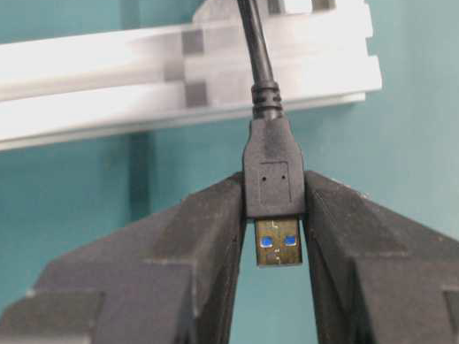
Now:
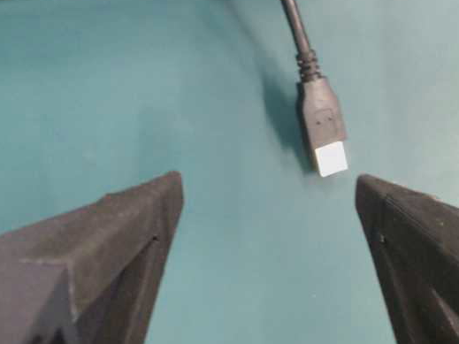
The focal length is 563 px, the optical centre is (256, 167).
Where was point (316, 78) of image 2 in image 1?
moved
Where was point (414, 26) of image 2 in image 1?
[448, 158]
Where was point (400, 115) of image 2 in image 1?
hidden
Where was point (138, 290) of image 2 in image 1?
on the gripper
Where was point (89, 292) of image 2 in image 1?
on the gripper
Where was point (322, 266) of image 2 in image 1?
out of view
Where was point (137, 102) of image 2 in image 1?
hidden
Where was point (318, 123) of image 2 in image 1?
moved
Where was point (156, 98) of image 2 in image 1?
hidden
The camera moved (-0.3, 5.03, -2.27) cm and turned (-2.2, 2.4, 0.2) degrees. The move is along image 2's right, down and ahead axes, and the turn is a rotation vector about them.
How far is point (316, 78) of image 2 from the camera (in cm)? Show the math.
In image 1: it moved, so can't triangulate
Estimated depth ≈ 21.1 cm
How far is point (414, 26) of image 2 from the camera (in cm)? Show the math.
In image 1: (448, 158)
Lens distortion: small
Without the rotation = (448, 158) rotated by (2.2, -2.4, -0.2) degrees = (422, 136)
Parallax in y = 136 − 26 = 110 px
Pixels from centre = 136 − 167 = -31 px
Depth = (focal length × move down − pixels from centre × move ahead) ÷ parallax = (563 × 5.03 − (-31) × (-2.27)) ÷ 110 = (2831.89 − 70.37) ÷ 110 = 2761.52 ÷ 110 = 25.1 cm
